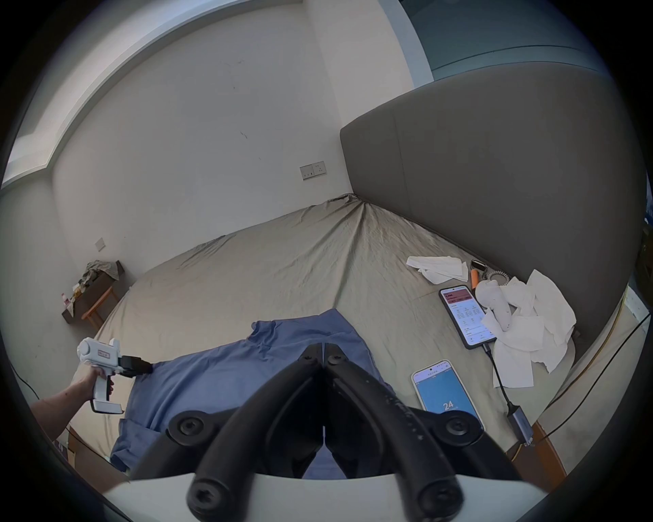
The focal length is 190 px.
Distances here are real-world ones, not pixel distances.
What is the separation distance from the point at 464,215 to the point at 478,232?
0.064 m

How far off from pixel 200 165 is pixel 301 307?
1.294 m

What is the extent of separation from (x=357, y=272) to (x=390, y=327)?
0.715 feet

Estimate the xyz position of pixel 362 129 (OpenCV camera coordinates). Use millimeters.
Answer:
(180, -654, 808)

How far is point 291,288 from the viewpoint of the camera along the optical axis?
0.562m

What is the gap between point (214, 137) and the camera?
3.308 ft

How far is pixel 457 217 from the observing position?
0.473 metres

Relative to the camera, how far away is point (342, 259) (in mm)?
628

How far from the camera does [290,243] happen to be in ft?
2.818

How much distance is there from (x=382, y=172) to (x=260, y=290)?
73.1 cm

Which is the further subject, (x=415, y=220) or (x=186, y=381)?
(x=415, y=220)

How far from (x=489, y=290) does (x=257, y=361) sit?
522mm

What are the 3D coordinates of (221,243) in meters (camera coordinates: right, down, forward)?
(-0.699, -0.118, 1.167)

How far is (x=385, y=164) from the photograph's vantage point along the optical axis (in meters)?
0.758

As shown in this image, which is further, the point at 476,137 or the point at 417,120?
the point at 417,120

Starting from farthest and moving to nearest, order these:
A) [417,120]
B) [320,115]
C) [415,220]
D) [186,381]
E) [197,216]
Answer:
[197,216], [320,115], [415,220], [417,120], [186,381]

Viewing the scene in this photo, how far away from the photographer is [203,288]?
2.313 feet

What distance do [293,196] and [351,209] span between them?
489mm

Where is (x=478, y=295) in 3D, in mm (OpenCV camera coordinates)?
(337, 76, 339)

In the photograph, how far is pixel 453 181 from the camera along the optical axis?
43.6 centimetres

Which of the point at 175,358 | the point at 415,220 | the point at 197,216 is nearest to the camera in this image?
the point at 175,358

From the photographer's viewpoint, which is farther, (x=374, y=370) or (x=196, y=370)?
(x=196, y=370)

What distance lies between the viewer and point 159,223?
115.2 centimetres
